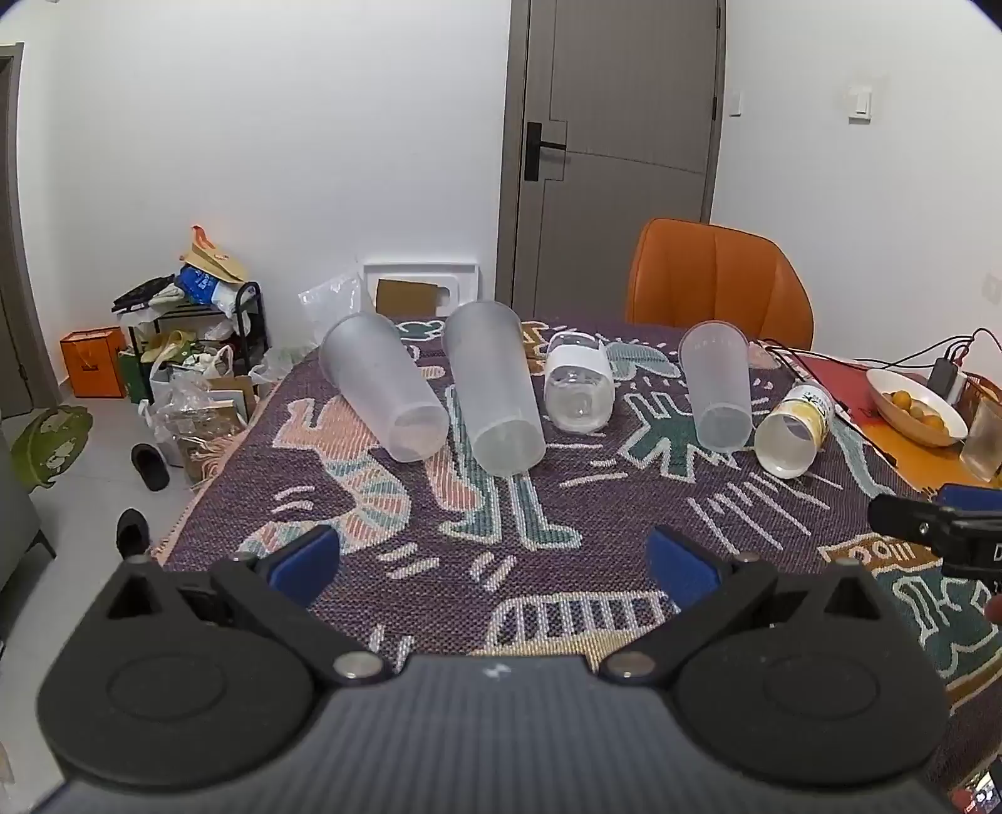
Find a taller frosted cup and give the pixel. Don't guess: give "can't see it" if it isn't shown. [495, 389]
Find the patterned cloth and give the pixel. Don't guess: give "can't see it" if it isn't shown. [501, 514]
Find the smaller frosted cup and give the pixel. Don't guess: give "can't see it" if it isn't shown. [717, 395]
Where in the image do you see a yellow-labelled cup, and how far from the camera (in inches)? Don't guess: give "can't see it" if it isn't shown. [793, 432], 13.7 inches
